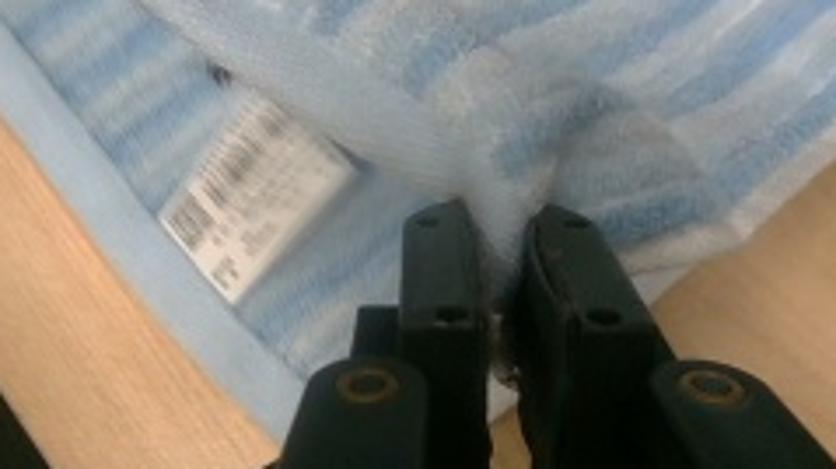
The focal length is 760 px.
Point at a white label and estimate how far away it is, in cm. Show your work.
Location: (257, 190)
Edge pixels: (204, 154), (295, 236)
Apparent size = sqrt((295 - 204)**2 + (236 - 154)**2) = 122 px
Physical size ~ 2.8 cm
Distance = focal length * physical size / apparent size = 760 * 2.8 / 122 = 17.4 cm
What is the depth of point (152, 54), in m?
0.173
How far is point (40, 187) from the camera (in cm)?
17.5
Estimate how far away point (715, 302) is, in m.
0.171
